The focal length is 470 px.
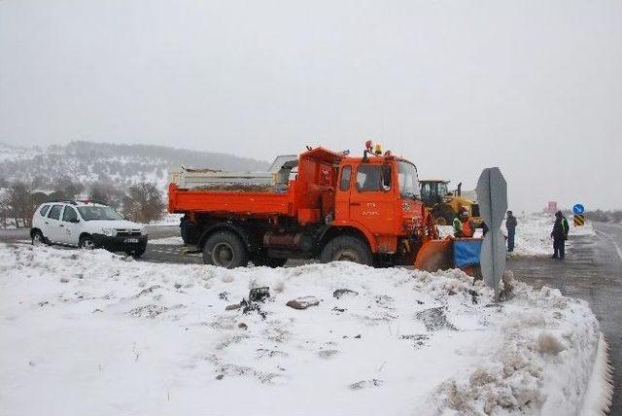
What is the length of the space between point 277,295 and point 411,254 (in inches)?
179

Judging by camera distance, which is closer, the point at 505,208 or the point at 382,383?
the point at 382,383

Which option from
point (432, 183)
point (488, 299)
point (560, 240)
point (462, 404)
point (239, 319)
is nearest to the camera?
point (462, 404)

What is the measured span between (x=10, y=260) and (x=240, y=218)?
15.0 ft

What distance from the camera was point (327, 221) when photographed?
10195 millimetres

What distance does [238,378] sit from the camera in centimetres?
370

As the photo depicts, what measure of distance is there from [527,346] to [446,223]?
2278 cm

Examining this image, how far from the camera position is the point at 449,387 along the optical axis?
319cm

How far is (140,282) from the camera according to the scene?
6992 millimetres

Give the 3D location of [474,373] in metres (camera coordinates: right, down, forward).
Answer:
(1.16, 1.17, 3.35)

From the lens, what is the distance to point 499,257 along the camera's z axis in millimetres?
6043

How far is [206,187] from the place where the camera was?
36.4ft

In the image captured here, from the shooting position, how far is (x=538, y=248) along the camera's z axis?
67.1 ft

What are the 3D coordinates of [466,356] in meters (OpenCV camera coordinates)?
(1.38, 1.31, 4.19)

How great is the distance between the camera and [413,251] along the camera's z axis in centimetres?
967

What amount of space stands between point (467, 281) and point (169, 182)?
7.53 metres

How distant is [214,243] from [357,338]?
6838 mm

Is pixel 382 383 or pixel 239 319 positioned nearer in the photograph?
pixel 382 383

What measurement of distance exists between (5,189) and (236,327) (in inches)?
1727

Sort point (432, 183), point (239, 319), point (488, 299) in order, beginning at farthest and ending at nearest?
point (432, 183)
point (488, 299)
point (239, 319)

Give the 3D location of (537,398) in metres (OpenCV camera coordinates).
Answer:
(1.53, 1.29, 3.20)

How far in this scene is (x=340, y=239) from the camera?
32.2ft
